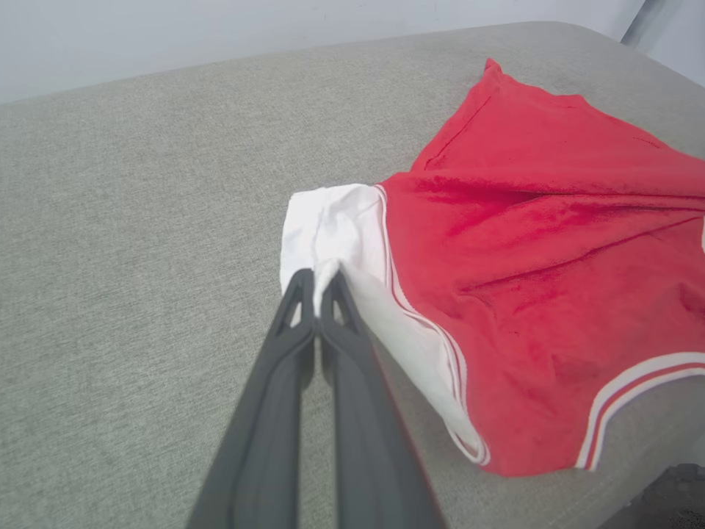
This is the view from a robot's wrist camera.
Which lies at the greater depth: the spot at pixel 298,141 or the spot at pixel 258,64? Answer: the spot at pixel 258,64
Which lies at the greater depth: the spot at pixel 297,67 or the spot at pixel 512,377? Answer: the spot at pixel 297,67
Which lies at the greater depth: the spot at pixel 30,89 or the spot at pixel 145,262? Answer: the spot at pixel 30,89
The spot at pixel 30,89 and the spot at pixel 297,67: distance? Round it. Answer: about 42 centimeters
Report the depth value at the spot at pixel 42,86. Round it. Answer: about 48 centimeters
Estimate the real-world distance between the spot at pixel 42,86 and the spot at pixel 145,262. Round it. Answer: about 49 centimeters
